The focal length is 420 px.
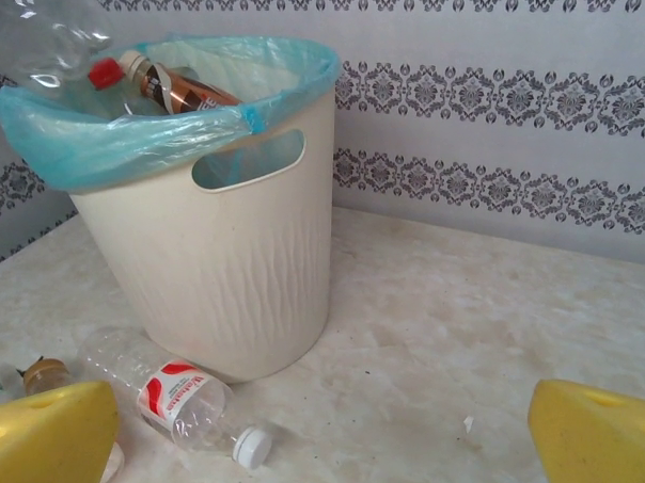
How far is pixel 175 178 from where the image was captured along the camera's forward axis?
0.918ft

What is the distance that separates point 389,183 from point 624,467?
2.046 feet

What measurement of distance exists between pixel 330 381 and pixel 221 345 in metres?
0.126

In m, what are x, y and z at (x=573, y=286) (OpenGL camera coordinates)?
(0.326, -0.058, -0.541)

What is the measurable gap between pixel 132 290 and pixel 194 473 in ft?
0.576

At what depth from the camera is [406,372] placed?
451 millimetres

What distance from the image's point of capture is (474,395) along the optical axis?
0.426 metres

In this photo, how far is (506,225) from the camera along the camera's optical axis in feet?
2.086

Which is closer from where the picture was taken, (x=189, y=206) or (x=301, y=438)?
(x=189, y=206)

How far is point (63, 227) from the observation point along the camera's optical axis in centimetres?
72.2

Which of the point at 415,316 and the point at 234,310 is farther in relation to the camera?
the point at 415,316

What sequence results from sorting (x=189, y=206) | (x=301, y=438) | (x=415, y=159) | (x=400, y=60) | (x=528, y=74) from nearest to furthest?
(x=189, y=206)
(x=301, y=438)
(x=528, y=74)
(x=400, y=60)
(x=415, y=159)

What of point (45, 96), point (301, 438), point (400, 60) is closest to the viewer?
point (45, 96)

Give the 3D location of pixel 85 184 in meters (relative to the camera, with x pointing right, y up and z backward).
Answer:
(-0.162, 0.039, -0.286)

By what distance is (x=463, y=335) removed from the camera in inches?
19.23

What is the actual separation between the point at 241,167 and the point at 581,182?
0.484 metres

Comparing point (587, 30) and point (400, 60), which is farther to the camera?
point (400, 60)

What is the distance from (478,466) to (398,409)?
0.085 meters

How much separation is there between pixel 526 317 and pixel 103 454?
1.676ft

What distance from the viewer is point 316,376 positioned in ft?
1.487

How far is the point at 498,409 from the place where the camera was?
1.347ft

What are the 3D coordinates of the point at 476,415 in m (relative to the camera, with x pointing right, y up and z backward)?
(0.151, -0.170, -0.408)

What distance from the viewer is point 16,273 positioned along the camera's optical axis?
628mm
